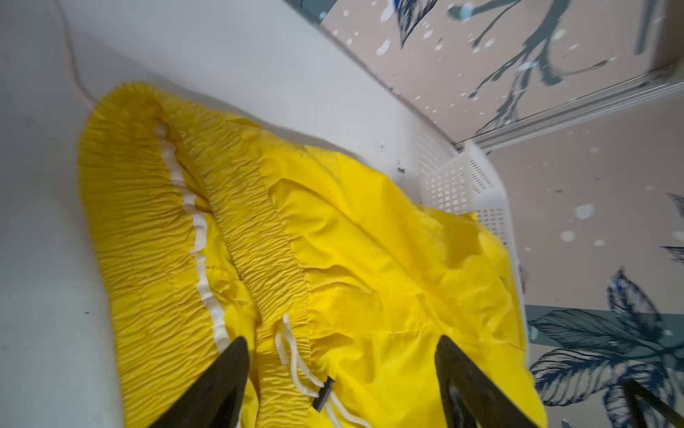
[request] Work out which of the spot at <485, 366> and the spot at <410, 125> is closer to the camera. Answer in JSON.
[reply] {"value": "spot at <485, 366>"}
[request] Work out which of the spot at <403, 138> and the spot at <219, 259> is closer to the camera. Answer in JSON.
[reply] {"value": "spot at <219, 259>"}
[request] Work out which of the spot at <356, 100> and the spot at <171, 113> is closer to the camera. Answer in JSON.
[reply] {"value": "spot at <171, 113>"}
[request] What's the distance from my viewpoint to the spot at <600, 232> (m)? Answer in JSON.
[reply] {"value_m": 0.526}
